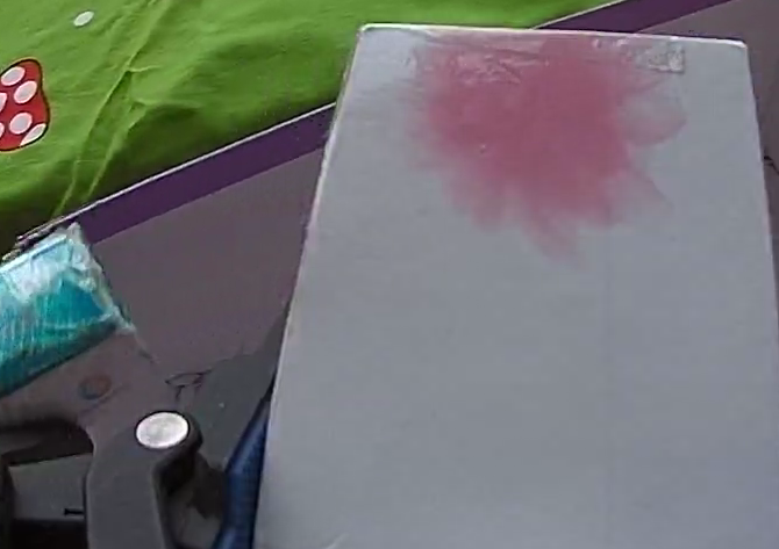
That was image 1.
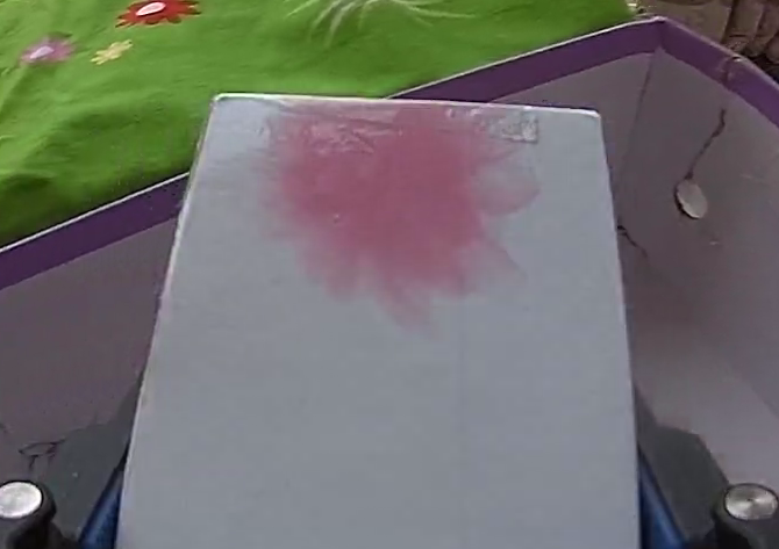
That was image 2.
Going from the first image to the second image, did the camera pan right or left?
Right

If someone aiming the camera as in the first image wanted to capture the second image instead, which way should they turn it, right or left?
Right

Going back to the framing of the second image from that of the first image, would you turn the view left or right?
Right

